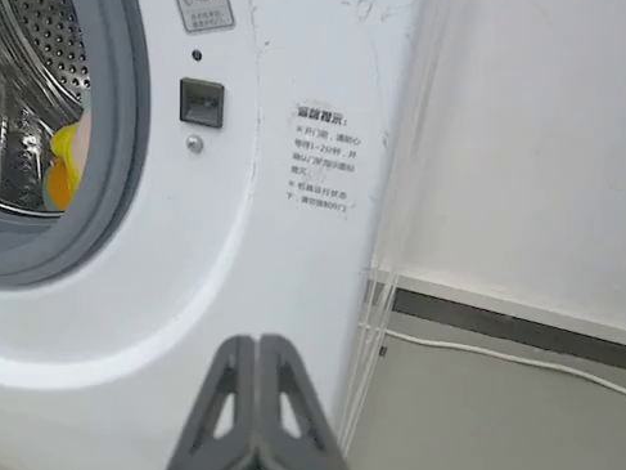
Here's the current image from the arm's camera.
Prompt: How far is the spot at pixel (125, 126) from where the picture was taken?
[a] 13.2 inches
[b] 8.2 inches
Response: [a] 13.2 inches

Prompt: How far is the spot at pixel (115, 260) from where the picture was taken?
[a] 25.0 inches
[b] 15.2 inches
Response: [b] 15.2 inches

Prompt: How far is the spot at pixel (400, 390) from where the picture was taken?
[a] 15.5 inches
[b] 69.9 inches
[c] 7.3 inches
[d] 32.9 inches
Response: [d] 32.9 inches

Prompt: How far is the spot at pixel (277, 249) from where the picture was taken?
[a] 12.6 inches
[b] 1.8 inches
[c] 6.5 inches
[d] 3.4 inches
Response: [a] 12.6 inches

